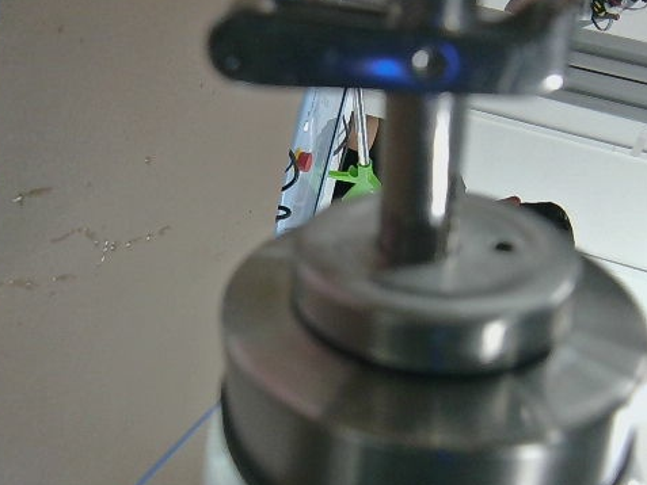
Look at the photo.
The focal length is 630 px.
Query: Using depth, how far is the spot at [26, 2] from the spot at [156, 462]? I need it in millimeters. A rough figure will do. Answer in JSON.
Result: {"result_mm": 400}
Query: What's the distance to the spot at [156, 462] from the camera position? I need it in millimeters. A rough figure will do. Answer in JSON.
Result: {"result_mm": 534}
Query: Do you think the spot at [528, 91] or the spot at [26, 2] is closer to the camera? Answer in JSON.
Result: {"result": "spot at [528, 91]"}
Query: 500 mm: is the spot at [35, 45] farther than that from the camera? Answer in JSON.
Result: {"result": false}
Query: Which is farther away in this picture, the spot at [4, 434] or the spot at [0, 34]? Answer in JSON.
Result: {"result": "spot at [4, 434]"}
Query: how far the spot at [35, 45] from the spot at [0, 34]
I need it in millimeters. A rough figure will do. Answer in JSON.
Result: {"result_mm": 20}
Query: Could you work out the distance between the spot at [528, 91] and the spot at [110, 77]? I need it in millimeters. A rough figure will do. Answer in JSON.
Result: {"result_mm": 241}
